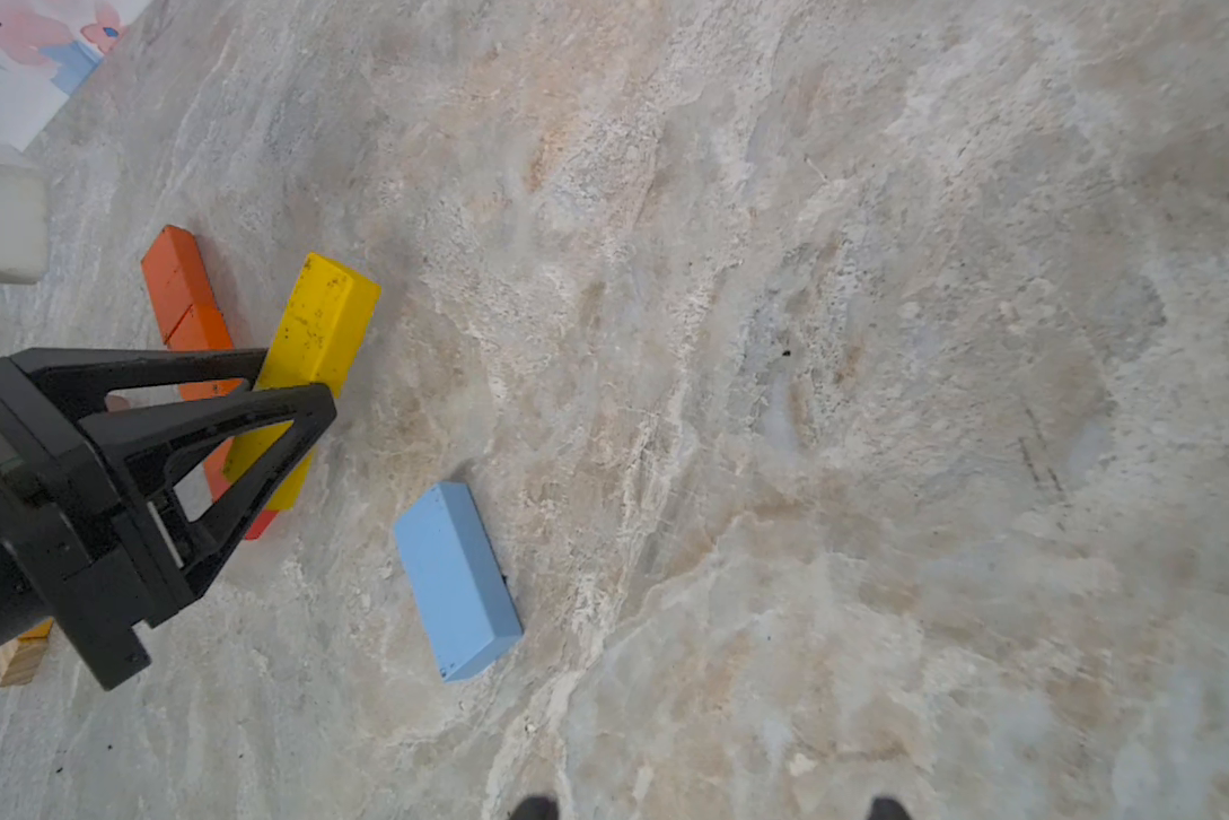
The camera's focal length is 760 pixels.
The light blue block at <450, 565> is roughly 3.3 cm across.
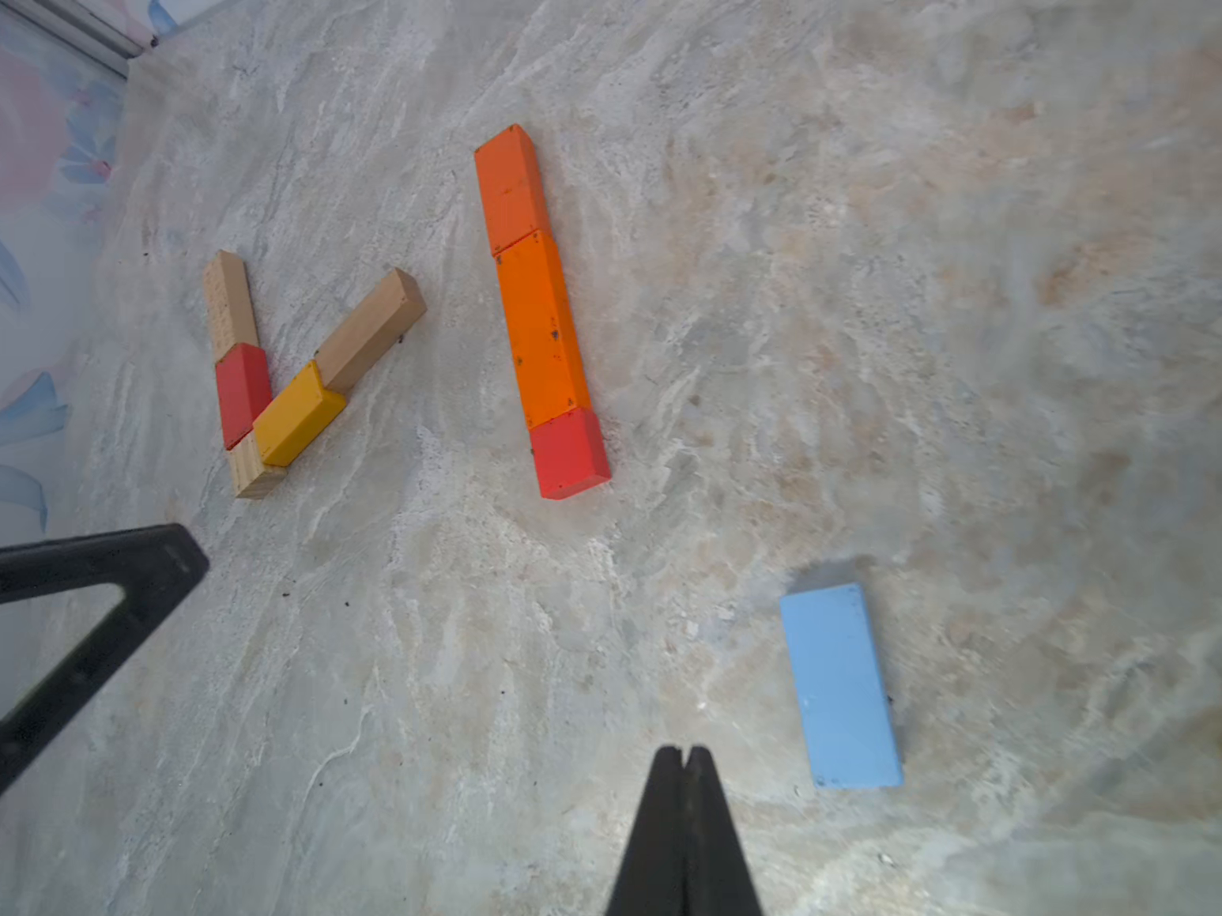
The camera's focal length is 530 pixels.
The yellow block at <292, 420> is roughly 3.3 cm across.
